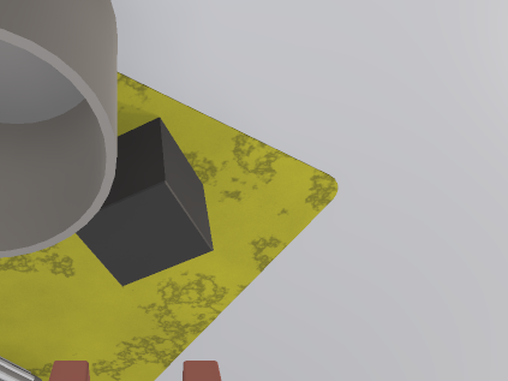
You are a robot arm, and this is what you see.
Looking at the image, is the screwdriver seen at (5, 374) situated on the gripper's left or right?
left
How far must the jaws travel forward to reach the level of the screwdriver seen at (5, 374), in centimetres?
13.5
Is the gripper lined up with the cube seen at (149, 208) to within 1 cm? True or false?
False
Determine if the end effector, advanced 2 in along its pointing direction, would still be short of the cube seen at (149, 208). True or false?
True
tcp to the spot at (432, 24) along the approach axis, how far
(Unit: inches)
5.8
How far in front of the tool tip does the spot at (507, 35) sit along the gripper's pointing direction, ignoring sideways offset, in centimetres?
14.9
